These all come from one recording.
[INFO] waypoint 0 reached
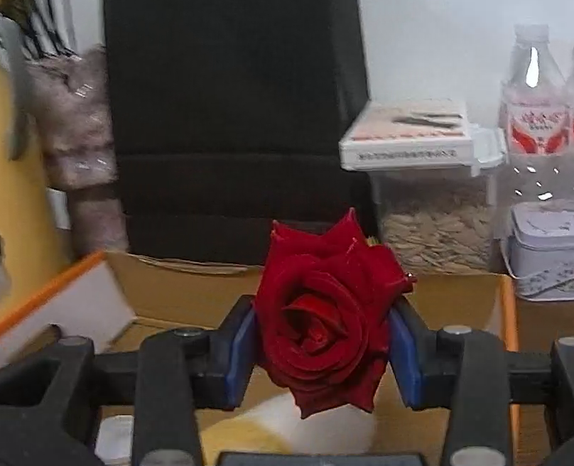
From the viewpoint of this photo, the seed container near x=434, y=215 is 0.43 m away.
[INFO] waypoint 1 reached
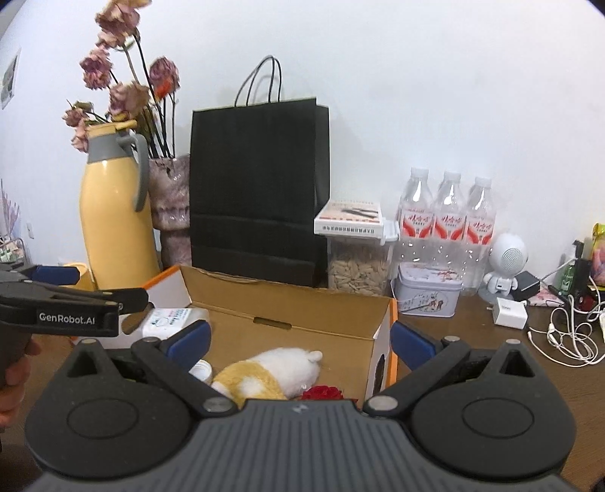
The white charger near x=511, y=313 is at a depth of 0.36 m.
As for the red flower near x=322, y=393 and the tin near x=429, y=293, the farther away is the tin.
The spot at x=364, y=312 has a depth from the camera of 0.35 m.
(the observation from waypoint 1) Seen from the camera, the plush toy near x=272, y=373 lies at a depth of 0.24 m.
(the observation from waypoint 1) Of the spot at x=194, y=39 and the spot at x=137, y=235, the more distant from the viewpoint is the spot at x=194, y=39.
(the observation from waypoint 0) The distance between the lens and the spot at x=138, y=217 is 0.55 m.
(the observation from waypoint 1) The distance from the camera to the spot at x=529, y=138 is 0.37 m.
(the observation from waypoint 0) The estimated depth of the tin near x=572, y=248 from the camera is 0.38 m.
